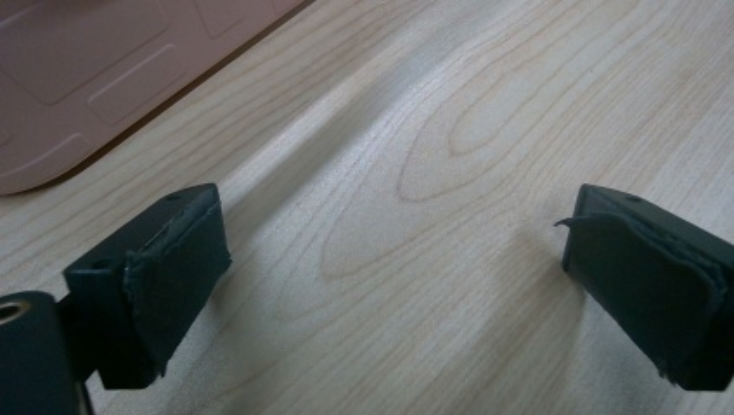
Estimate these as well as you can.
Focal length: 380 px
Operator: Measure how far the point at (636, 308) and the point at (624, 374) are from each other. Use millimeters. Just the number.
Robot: 29
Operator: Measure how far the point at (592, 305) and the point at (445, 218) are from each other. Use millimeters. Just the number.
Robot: 43
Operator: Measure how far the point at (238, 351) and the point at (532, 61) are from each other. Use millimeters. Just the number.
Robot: 127
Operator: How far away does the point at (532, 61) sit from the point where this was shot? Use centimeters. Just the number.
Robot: 12.7
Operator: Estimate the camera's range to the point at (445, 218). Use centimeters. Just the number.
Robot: 10.4
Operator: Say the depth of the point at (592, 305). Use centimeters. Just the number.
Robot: 9.4
